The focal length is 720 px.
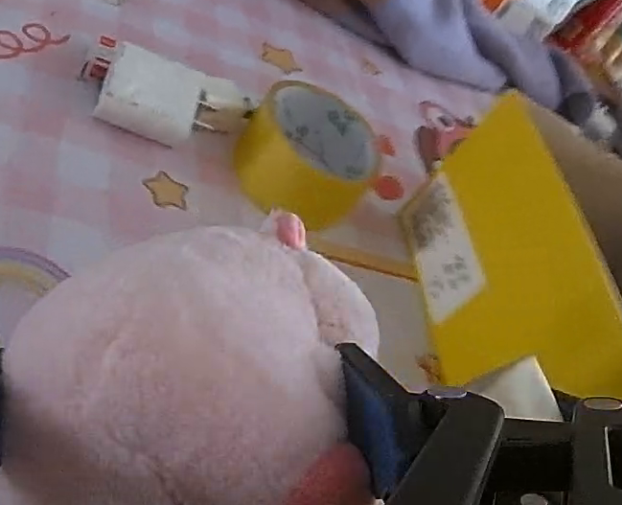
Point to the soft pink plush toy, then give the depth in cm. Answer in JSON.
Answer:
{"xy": [181, 389], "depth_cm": 11.4}

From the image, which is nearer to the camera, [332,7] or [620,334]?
[620,334]

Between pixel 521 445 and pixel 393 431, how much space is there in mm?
23

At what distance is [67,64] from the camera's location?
1.272 ft

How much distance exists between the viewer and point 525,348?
0.35m

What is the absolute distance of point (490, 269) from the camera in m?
0.39

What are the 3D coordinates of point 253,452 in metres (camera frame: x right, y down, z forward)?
(-0.009, 0.033, 0.114)

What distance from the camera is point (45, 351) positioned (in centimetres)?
11.6

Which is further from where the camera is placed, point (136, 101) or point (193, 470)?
point (136, 101)

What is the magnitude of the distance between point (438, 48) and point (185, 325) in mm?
568

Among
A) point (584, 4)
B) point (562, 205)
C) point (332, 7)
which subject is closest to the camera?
point (562, 205)

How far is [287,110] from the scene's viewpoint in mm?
410

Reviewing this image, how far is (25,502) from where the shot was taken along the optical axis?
11.4 centimetres

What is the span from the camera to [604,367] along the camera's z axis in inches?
12.12

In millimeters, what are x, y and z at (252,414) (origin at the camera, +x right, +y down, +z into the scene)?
(-9, 27, 116)

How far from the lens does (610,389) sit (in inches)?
11.84

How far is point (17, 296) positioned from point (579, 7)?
0.81 m

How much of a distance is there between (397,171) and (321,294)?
14.81 inches
